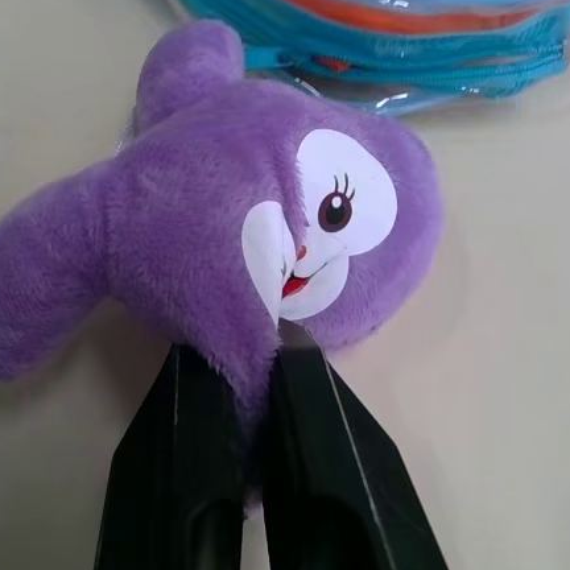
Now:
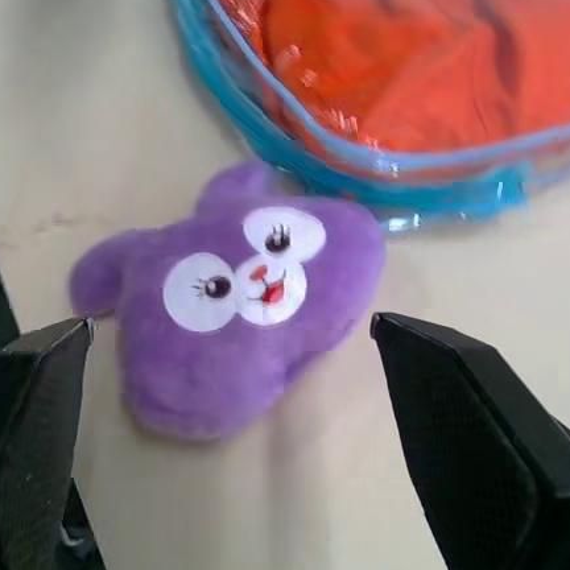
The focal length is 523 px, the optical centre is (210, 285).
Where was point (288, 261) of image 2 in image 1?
moved
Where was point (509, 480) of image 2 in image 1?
on the gripper
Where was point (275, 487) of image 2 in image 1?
hidden
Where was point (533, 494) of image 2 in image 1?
on the gripper
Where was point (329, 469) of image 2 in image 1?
hidden
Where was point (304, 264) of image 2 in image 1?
moved
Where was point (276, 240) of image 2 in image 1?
moved
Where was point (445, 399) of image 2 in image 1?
on the gripper
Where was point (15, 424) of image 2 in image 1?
on the gripper
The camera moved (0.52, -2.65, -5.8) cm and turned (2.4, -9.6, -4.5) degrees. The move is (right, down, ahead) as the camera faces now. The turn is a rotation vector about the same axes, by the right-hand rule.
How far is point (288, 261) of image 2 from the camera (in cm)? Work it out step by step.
Same point in image 1: it moved, so can't triangulate
Estimated depth ≈ 15.5 cm
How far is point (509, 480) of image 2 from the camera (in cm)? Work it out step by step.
Same point in image 1: it moves with the camera, so can't triangulate
Estimated depth ≈ 6.2 cm
